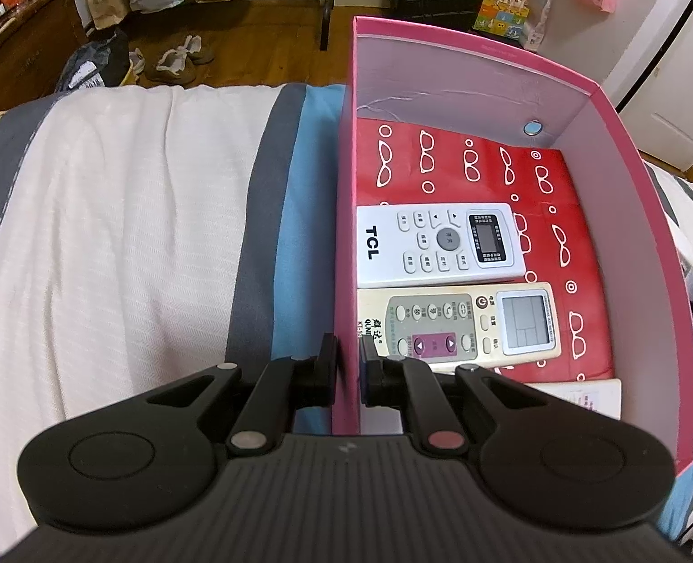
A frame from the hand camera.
Distance from camera to the surface at (194,422): does it exceed 0.15 meters? (Y/N)
N
Distance from camera to the surface at (424,46): does it exceed 0.44 meters? (Y/N)
N
Distance from camera to the surface at (76,244): does it exceed 0.42 meters? (Y/N)
N
Distance from camera to the surface at (470,133): does it exceed 0.19 meters? (Y/N)
Y
Distance from camera to the surface at (574,183): does it exceed 0.4 meters? (Y/N)
N
Distance from camera to the surface at (223,181): does it exceed 0.4 meters? (Y/N)
N
What depth would a depth sensor at the camera report for the surface at (126,366) in meters? Reply in plain English.
The picture puts the surface at (126,366) at a depth of 0.182 meters.
